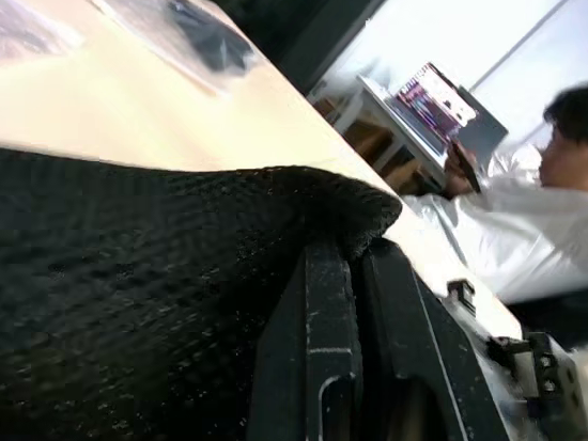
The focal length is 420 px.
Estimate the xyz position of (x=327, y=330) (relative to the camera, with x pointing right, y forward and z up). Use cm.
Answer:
(0.5, 6.2, -1.6)

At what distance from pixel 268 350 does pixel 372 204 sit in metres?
0.039

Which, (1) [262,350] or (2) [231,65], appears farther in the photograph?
(2) [231,65]

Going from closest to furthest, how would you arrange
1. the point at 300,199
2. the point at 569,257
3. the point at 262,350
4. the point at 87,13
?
the point at 262,350 < the point at 300,199 < the point at 87,13 < the point at 569,257

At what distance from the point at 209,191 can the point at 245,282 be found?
26 mm

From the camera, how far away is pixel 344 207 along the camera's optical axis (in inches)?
3.38

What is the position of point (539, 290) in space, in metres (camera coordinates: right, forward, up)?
(0.551, 0.926, -0.159)

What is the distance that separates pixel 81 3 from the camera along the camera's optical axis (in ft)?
1.447

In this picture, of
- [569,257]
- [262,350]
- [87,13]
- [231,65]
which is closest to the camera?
[262,350]

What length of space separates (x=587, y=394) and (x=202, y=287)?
0.163 meters

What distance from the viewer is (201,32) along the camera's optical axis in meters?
0.551

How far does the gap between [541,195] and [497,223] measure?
0.401 ft

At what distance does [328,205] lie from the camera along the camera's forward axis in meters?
0.087

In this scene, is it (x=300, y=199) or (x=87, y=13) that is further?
(x=87, y=13)

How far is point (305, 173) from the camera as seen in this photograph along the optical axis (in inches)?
3.68

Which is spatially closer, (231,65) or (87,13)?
(87,13)

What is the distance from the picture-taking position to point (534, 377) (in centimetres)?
17.1

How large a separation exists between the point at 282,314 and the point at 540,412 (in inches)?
6.07

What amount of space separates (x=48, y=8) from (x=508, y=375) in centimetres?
46.6

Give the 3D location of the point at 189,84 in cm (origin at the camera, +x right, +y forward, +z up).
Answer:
(-11.8, 47.8, 15.5)

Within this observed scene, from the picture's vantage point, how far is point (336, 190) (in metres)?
0.087

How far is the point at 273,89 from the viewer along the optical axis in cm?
65.4

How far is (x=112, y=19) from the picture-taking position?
0.461 metres
